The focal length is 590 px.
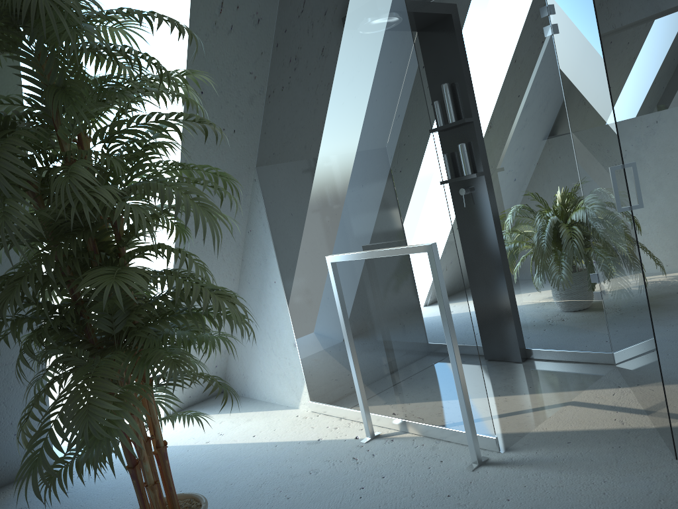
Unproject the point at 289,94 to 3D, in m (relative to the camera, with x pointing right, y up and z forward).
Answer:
(-0.24, 0.75, 2.77)

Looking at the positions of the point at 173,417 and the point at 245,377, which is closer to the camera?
the point at 173,417

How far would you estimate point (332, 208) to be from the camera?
2715 mm

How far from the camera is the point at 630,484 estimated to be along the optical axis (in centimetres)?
188

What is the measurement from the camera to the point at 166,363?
1.48m

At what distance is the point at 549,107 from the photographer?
2.88 m

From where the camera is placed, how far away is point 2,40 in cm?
154

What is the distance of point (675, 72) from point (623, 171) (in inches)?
123

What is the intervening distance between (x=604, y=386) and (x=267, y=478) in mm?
1574

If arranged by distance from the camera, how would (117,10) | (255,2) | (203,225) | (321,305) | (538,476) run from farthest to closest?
1. (321,305)
2. (255,2)
3. (538,476)
4. (117,10)
5. (203,225)

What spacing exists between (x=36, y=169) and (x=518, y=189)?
91.2 inches

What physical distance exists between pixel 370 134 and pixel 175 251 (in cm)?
109

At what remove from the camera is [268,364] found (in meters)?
3.48

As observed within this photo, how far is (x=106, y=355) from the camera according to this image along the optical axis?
5.17 feet

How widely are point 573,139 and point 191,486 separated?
2.38 meters

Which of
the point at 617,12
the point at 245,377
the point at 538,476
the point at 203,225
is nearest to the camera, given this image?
the point at 203,225

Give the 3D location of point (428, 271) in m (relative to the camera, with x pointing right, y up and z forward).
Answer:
(0.36, -0.07, 2.35)

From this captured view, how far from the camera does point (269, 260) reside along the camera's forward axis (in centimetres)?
322

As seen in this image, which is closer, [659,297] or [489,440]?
[489,440]

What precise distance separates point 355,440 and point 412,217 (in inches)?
43.0

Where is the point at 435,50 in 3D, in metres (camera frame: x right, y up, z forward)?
(0.53, 1.12, 3.23)

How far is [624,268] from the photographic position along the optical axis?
7.15 ft
